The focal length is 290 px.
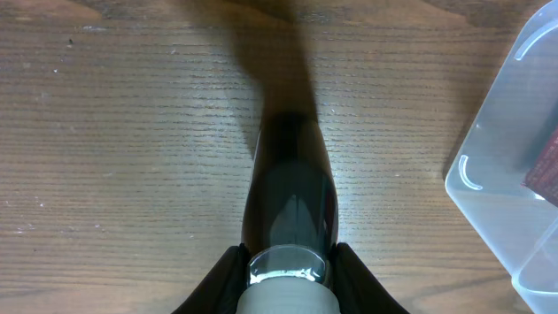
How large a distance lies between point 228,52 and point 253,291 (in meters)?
0.101

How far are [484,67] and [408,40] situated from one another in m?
0.044

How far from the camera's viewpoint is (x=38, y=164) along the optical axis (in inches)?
6.09

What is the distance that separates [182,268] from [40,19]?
165 mm

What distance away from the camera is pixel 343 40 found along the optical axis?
0.428ft

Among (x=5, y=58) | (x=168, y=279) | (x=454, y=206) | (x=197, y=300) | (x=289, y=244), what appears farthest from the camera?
(x=168, y=279)

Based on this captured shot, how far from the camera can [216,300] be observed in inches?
2.37

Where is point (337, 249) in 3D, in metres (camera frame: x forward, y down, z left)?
(0.086, 0.028, -0.017)

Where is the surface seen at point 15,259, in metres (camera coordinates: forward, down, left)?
(0.191, 0.068, 0.176)

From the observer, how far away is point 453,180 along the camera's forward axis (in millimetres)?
176

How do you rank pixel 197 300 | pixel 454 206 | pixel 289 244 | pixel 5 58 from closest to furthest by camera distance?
pixel 197 300
pixel 289 244
pixel 5 58
pixel 454 206

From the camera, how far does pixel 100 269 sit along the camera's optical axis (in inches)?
7.91

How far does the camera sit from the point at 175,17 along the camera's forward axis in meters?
0.122

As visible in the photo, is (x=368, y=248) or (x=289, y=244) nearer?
(x=289, y=244)

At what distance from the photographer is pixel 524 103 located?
152 mm

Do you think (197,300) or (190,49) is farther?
(190,49)

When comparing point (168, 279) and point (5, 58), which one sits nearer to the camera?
point (5, 58)

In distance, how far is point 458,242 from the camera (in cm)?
20.8

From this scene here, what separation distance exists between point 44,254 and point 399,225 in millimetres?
239

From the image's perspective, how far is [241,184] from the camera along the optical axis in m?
0.169

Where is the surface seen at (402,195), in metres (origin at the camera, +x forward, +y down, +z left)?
(0.181, 0.025, -0.078)

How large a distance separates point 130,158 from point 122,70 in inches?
1.90

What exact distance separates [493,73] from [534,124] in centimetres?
4.5
